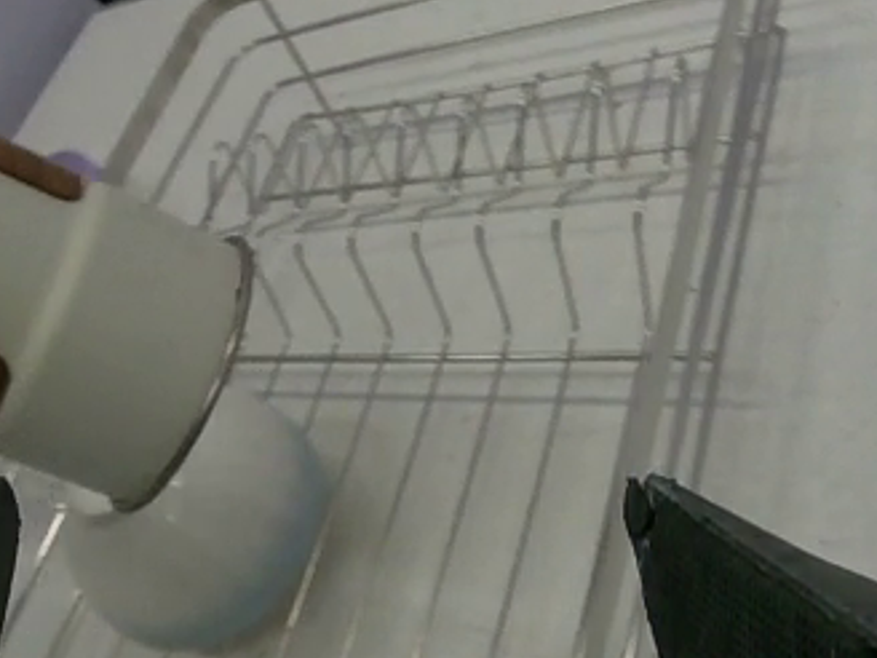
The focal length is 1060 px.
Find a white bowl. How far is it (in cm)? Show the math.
Location: (188, 571)
Edge pixels: (92, 609), (317, 455)
Apparent size = √((317 - 92)² + (609 - 455)²) = 273 px
True size ≈ 11.1 cm
Depth = focal length × true size / apparent size = 1060 × 11.1 / 273 = 43.1 cm
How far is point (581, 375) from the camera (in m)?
0.438
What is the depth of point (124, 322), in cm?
22.6
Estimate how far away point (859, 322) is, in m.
0.384
